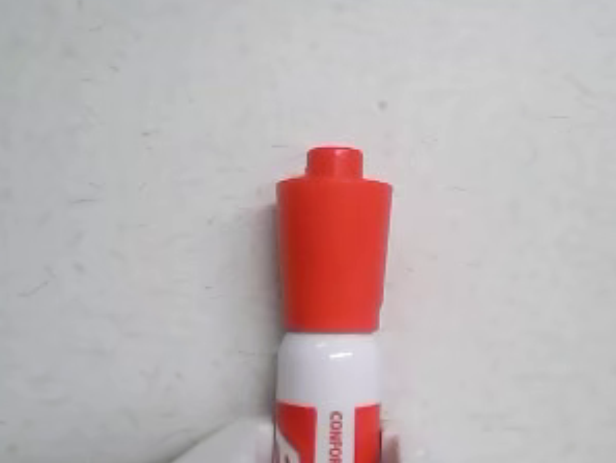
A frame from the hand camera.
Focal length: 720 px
Input: Point (61, 327) and point (332, 210): distance? Report lengths in cm. Tell me briefly.
Output: Around 4.9 centimeters, point to point.
Input: Please report the distance between the lens and point (326, 341). Report lengths in cm. Tell me briefly.
Output: 12.0 centimeters, roughly.
Input: How far is point (301, 250) located from point (245, 333)? Report lengths in cm. Answer in a sentence.
Output: It's about 1.8 centimeters.
Input: How far is point (260, 181) to point (326, 341)? Report lengths in cm. Tell me briefly.
Output: About 2.9 centimeters apart.
